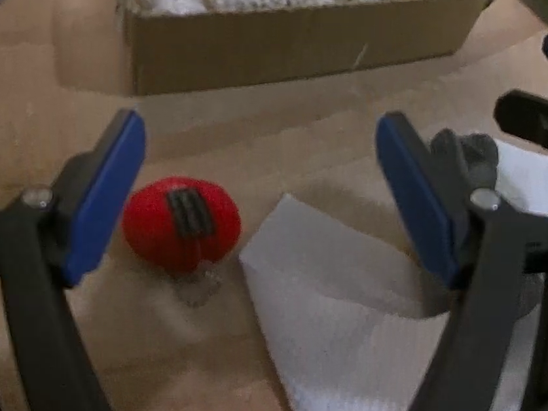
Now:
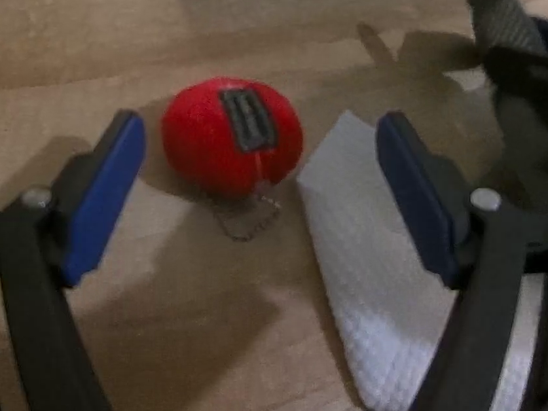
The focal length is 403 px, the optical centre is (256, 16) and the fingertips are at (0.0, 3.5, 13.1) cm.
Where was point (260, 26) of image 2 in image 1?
[210, 124]
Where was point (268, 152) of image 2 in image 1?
[207, 239]
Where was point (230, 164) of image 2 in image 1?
[174, 249]
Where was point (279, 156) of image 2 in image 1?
[216, 242]
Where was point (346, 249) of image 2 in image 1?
[285, 311]
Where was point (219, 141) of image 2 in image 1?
[166, 230]
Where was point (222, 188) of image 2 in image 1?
[174, 266]
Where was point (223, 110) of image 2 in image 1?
[168, 207]
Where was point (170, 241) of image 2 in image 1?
[134, 308]
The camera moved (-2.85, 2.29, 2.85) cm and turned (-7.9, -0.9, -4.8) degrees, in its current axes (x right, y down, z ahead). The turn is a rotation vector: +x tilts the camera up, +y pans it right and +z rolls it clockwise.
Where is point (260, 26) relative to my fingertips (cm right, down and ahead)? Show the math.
Match in image 1: (210, 124)
Lens distortion: small
With the camera's turn undone = (210, 124) rotated by (7.9, 0.9, 4.8) degrees = (211, 62)
Disparity in x = 211 − 260 = -49 px
Pixels from centre = 211 − 256 = -45 px
Depth = (focal length × move right − pixels from centre × move ahead) ÷ disparity = (403 × (-2.85) − (-45) × 2.85) ÷ (-49) = (-1148.55 − (-128.25)) ÷ (-49) = -1020.3 ÷ (-49) = 20.8 cm
Right of the camera = (x − centre x) × depth ÷ focal length = (260 − 256) × 20.8 ÷ 403 = 0.2 cm
Down from the camera = (y − centre y) × depth ÷ focal length = (26 − 16) × 20.8 ÷ 403 = 0.5 cm
Offset = (right, down, depth) − fingertips = (0.2, 0.5, 20.8) − (0.0, 3.5, 13.1) = (0.2, -3.0, 7.7) cm
Between the fingers? no
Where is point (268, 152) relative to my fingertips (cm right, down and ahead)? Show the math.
Match in image 1: (207, 239)
Lens distortion: too large to triangulate
Depth by eye ≈ 12.7 cm
Right of the camera = (x − centre x) × depth ÷ focal length = (268 − 256) × 12.7 ÷ 403 = 0.4 cm
Down from the camera = (y − centre y) × depth ÷ focal length = (152 − 16) × 12.7 ÷ 403 = 4.3 cm
Offset = (right, down, depth) − fingertips = (0.4, 4.3, 12.7) − (0.0, 3.5, 13.1) = (0.4, 0.8, -0.4) cm
Between the fingers? yes
